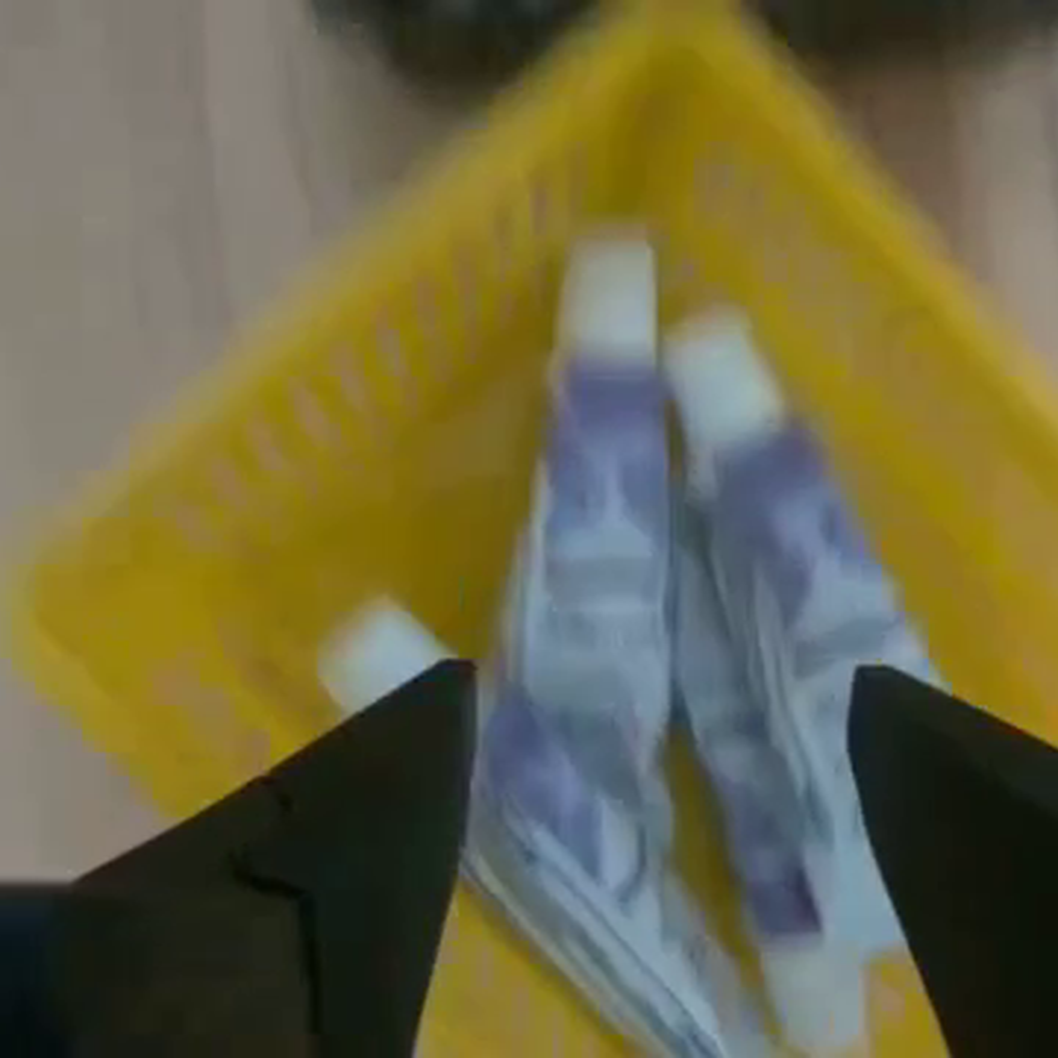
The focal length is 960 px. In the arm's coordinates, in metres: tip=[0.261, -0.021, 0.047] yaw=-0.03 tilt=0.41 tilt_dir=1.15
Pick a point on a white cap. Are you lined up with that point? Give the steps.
White cap: at (380, 650)
Where the gripper would land: (648, 677)
Error right in the image ≈ -0.035 m
Error up in the image ≈ 0.002 m
Image right, in the arm's axes = (cos(yaw), sin(yaw)) = (cos(-0.03), sin(-0.03)) = (1.000, -0.030)
Image up, in the arm's axes = (-sin(yaw), cos(yaw)) = (0.030, 1.000)
Move = error right × image right + error up × image up = -0.035 × (1.000, -0.030) + 0.002 × (0.030, 1.000) = (-0.035, 0.003) m
New position = tip + move = (0.261, -0.021) + (-0.035, 0.003) = (0.226, -0.018) m
Distance to move = √((-0.035)² + 0.003²) = 0.035 m
Lined up (within 0.02 m)? 0.035 ≥ 0.02, so no
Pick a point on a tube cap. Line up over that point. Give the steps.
Tube cap: at (609, 283)
Where the gripper would land: (648, 677)
Error right in the image ≈ -0.004 m
Error up in the image ≈ 0.055 m
Image right, in the arm's axes = (cos(yaw), sin(yaw)) = (cos(-0.03), sin(-0.03)) = (1.000, -0.030)
Image up, in the arm's axes = (-sin(yaw), cos(yaw)) = (0.030, 1.000)
Move = error right × image right + error up × image up = -0.004 × (1.000, -0.030) + 0.055 × (0.030, 1.000) = (-0.002, 0.055) m
New position = tip + move = (0.261, -0.021) + (-0.002, 0.055) = (0.259, 0.034) m
Distance to move = √((-0.002)² + 0.055²) = 0.055 m
Lined up before the move (within 0.02 m)? 0.055 ≥ 0.02, so no
